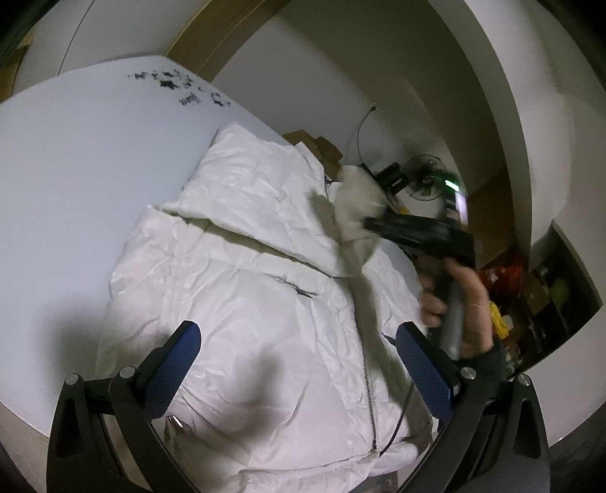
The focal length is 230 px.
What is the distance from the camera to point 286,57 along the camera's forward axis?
1.279 meters

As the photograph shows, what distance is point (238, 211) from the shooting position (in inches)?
9.01

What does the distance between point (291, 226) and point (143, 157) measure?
0.756 feet

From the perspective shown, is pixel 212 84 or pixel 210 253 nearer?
pixel 210 253

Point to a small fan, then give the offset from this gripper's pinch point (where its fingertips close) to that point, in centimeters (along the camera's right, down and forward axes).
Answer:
(426, 176), offset (108.0, -70.3, 155.5)

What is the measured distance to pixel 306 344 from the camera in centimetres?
20.8

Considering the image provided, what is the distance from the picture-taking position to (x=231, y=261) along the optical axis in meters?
0.209

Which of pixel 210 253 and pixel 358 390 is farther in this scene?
pixel 358 390

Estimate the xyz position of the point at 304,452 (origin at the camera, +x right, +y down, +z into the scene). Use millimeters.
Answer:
(5, 155, 138)

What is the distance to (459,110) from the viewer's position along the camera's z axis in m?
1.479

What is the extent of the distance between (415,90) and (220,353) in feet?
7.209

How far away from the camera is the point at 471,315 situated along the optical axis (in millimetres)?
198

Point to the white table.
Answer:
(76, 159)

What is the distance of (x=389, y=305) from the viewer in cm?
43.5

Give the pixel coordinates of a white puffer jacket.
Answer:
[242, 288]

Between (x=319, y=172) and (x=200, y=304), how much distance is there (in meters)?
0.456

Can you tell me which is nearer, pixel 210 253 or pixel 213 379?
pixel 213 379

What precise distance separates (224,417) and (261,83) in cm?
194.1

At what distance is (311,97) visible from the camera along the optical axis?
1.524 m

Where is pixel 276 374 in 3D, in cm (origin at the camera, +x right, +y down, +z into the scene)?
(-1.7, 9.4, 16.8)
